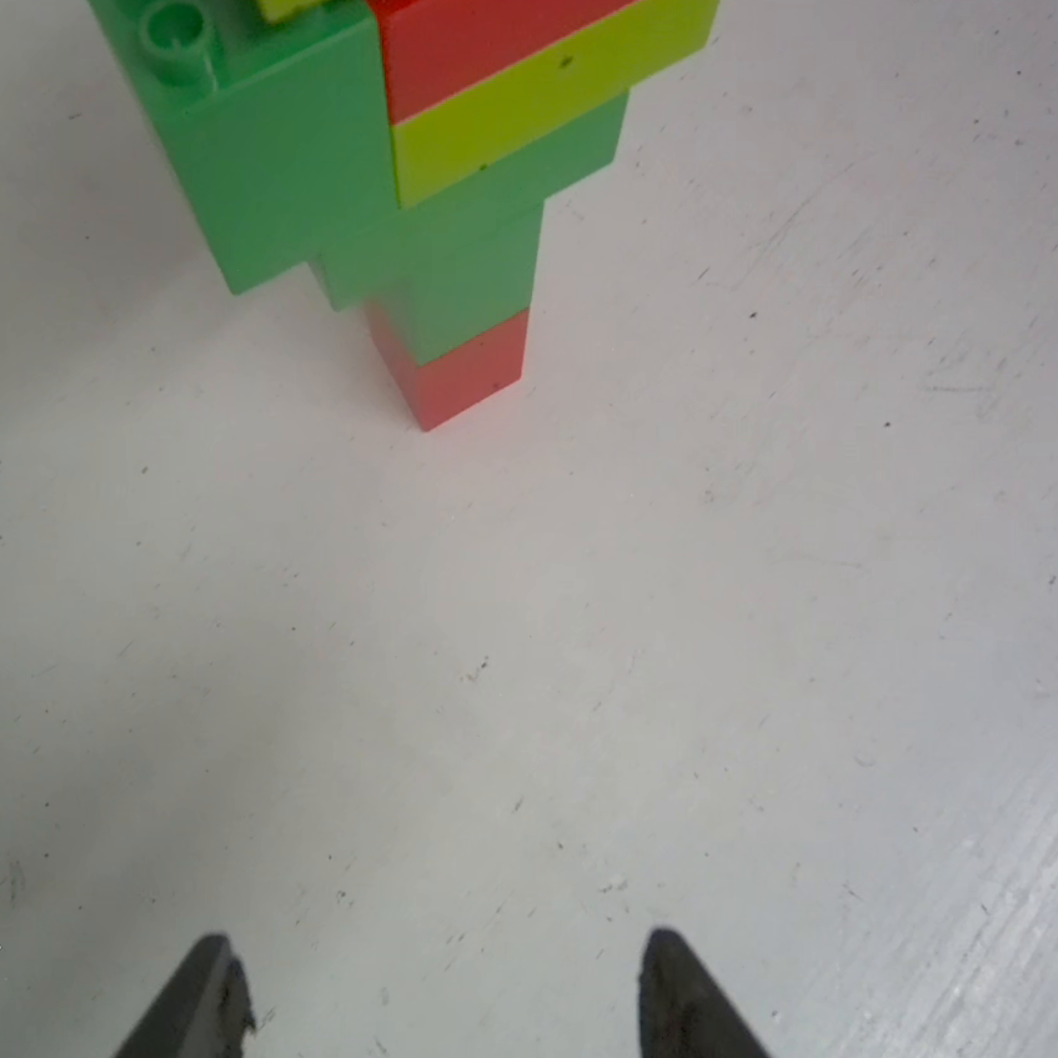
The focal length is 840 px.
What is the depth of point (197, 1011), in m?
0.08
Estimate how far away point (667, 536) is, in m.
0.23
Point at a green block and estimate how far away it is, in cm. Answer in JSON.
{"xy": [269, 101], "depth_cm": 10.2}
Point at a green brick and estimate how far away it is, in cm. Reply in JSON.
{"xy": [551, 175], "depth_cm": 15.5}
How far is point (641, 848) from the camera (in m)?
0.20
